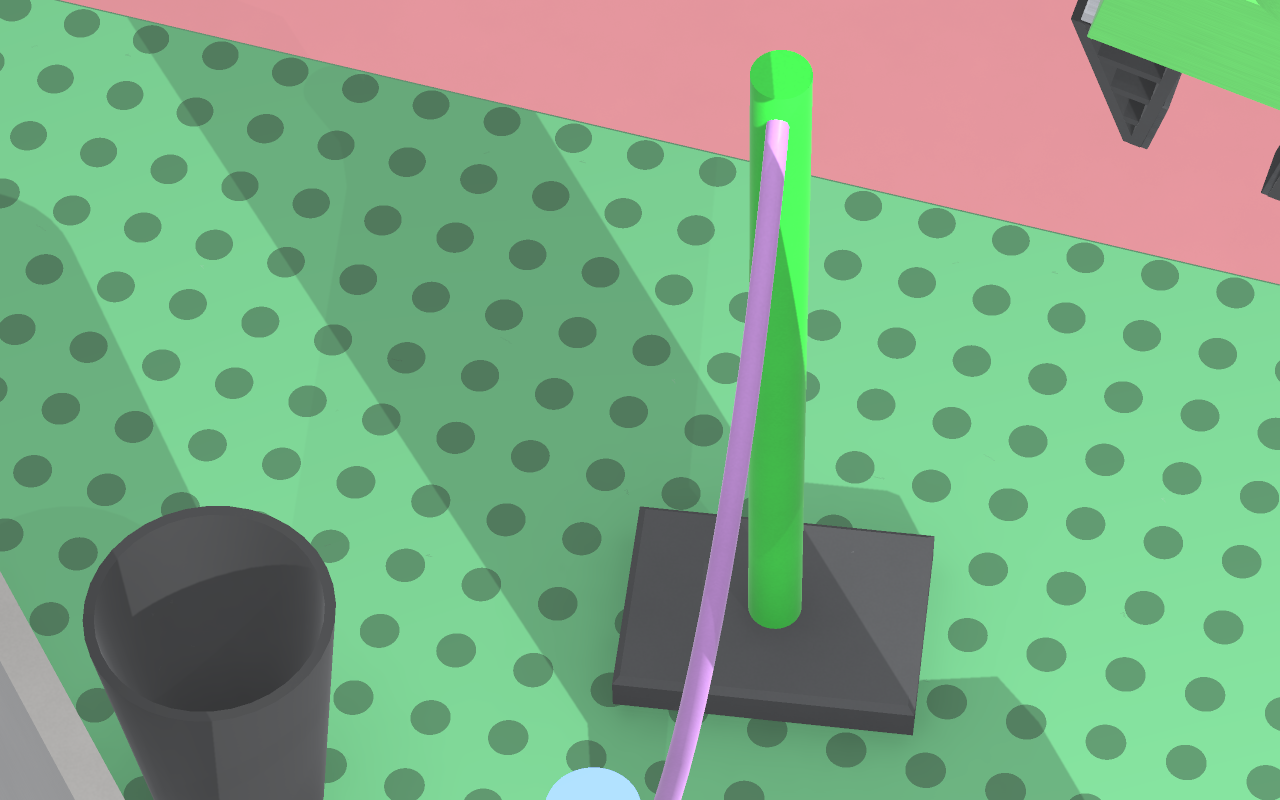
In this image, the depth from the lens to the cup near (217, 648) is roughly 1.3 m.
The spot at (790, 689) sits 1.3 m from the camera.
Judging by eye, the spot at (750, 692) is 1.3 m from the camera.
